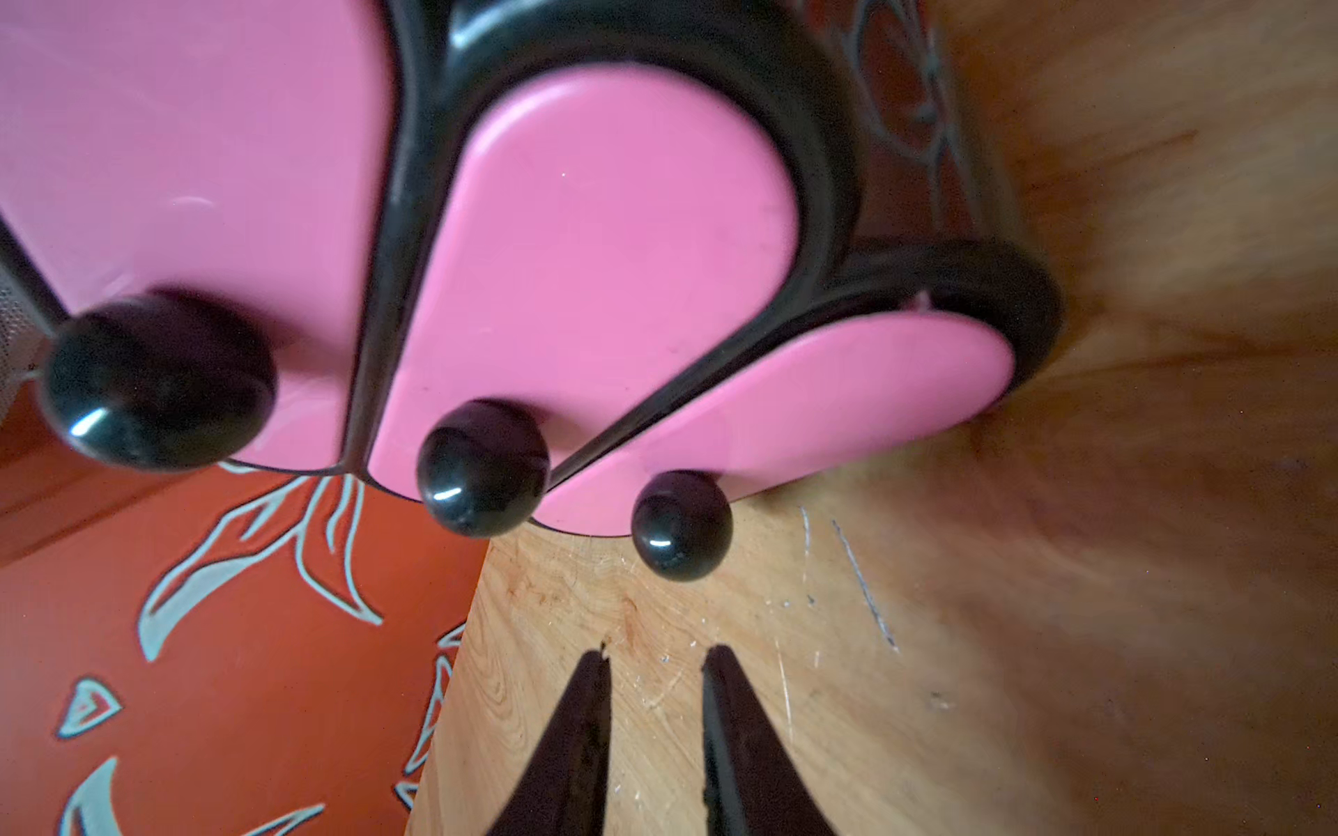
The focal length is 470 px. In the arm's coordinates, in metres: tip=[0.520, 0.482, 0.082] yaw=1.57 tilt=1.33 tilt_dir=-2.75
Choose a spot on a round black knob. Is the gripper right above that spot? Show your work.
Round black knob: pixel (160, 381)
Going straight down, the gripper lands at: (836, 700)
Offset right in the image ≈ -0.003 m
Offset up in the image ≈ 0.030 m
Image right, in the arm's axes = (cos(yaw), sin(yaw)) = (cos(1.57), sin(1.57)) = (0.001, 1.000)
Image up, in the arm's axes = (-sin(yaw), cos(yaw)) = (-1.000, 0.001)
Move = offset right * image right + offset up * image up = -0.003 * (0.001, 1.000) + 0.030 * (-1.000, 0.001) = (-0.030, -0.003) m
Target = tip + move = (0.520, 0.482) + (-0.030, -0.003) = (0.490, 0.479) m
Distance to move = sqrt((-0.030)^2 + (-0.003)^2) = 0.030 m
Lined up (within 0.02 m)? 0.030 >= 0.02, so no
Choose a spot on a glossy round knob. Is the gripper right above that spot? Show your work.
Glossy round knob: pixel (485, 451)
Going straight down, the gripper lands at: (836, 700)
Offset right in the image ≈ 0.000 m
Offset up in the image ≈ 0.035 m
Image right, in the arm's axes = (cos(yaw), sin(yaw)) = (cos(1.57), sin(1.57)) = (0.001, 1.000)
Image up, in the arm's axes = (-sin(yaw), cos(yaw)) = (-1.000, 0.001)
Move = offset right * image right + offset up * image up = 0.000 * (0.001, 1.000) + 0.035 * (-1.000, 0.001) = (-0.035, 0.000) m
Target = tip + move = (0.520, 0.482) + (-0.035, 0.000) = (0.485, 0.482) m
Distance to move = sqrt((-0.035)^2 + 0.000^2) = 0.035 m
Lined up (within 0.02 m)? 0.035 >= 0.02, so no
